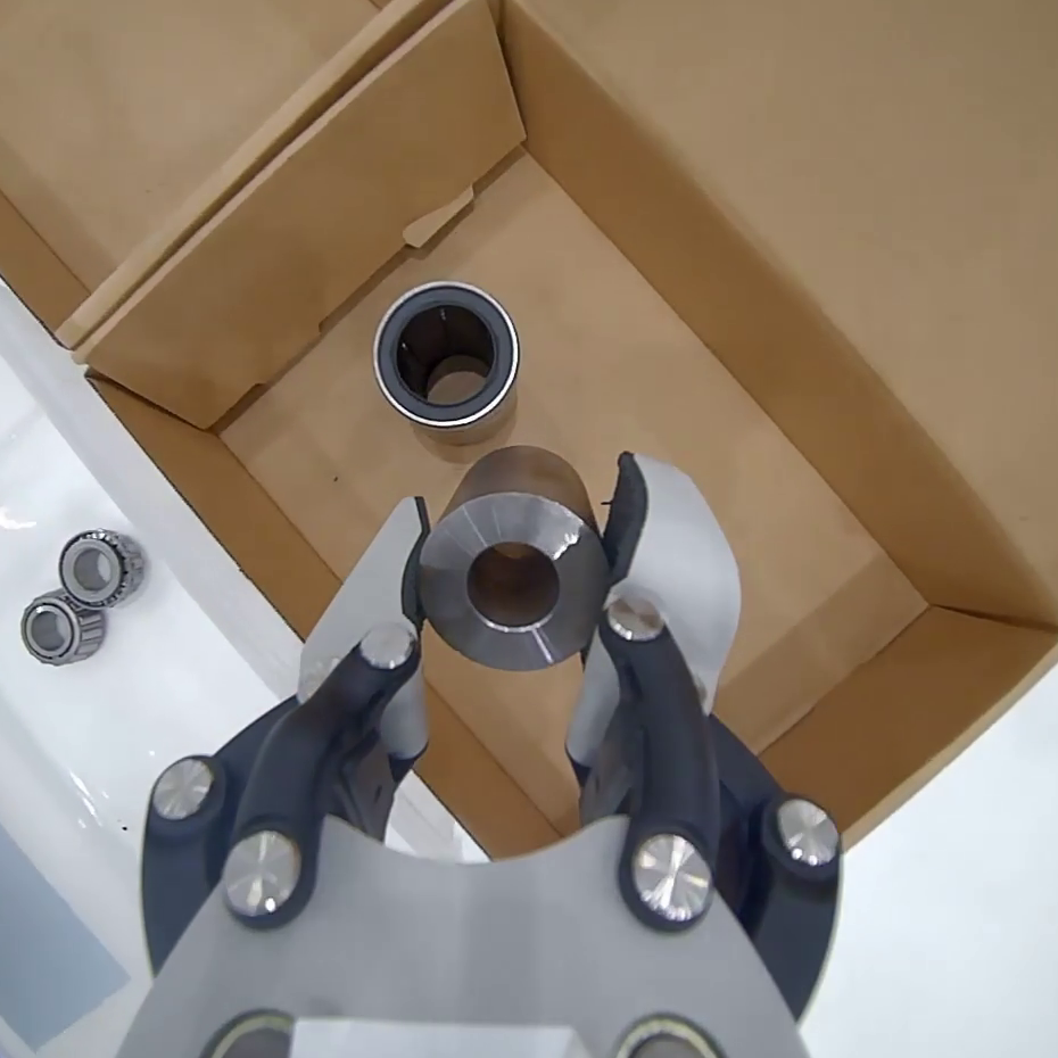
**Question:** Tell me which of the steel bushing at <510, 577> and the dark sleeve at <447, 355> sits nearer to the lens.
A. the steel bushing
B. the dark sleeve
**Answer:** A. the steel bushing

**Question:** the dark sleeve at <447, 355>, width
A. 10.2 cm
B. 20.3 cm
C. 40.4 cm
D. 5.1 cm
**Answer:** D. 5.1 cm

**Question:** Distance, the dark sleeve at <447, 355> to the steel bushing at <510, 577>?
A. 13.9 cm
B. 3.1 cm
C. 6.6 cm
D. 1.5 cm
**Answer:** A. 13.9 cm

